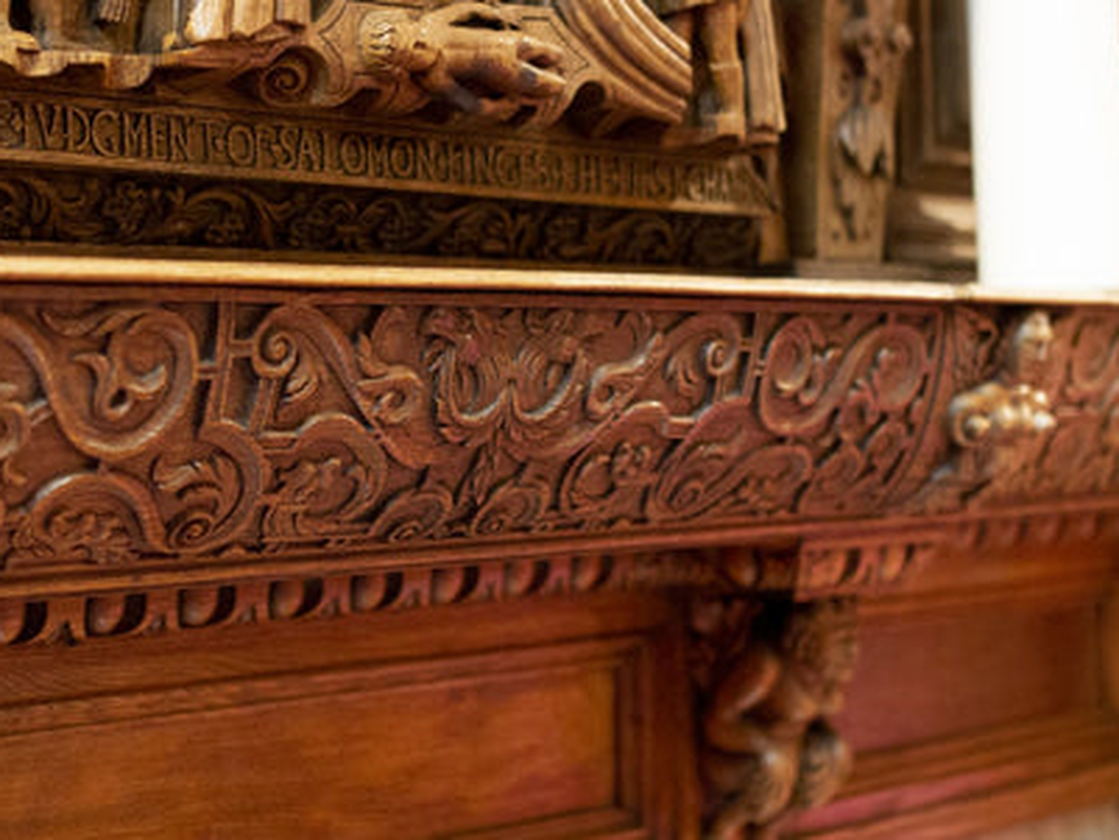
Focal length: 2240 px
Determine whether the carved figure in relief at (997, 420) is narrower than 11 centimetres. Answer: Yes.
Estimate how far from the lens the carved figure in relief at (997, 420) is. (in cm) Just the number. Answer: 129.0
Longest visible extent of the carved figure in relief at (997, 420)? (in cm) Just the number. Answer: 12.2
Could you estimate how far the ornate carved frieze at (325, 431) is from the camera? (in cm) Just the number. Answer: 107.3
